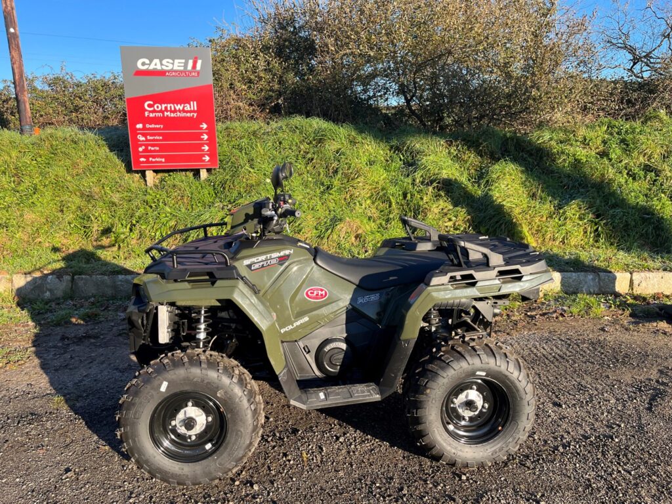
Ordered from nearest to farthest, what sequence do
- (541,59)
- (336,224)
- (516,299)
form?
(516,299) → (336,224) → (541,59)

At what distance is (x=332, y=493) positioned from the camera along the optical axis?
8.78ft

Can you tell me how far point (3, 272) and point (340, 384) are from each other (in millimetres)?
5285

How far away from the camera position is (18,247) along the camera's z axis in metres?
7.16

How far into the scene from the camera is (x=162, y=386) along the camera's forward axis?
269 cm

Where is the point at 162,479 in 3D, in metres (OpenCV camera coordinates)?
(-0.96, 1.26, 2.72)

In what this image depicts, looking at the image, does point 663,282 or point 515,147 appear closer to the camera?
point 663,282

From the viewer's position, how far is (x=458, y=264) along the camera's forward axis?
2.99 meters

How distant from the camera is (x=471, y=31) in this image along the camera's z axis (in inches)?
336

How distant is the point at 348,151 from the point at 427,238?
4.92 metres

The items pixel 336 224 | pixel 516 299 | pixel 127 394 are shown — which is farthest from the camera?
pixel 336 224

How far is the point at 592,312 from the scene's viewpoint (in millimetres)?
5414

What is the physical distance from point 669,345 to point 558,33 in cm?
648

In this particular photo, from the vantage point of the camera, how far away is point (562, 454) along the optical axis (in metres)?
2.96

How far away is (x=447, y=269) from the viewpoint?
290cm

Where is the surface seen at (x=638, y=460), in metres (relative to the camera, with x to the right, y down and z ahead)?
(1.78, 1.23, 2.89)

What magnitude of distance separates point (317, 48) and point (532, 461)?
884cm

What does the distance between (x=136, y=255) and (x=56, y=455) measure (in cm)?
425

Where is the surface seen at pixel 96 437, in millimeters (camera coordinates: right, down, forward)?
(-1560, 1206, 3199)

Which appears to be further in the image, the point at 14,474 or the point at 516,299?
the point at 516,299

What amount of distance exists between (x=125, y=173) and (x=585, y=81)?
8673mm

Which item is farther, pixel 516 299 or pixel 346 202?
pixel 346 202

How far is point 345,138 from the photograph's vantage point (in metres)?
8.79
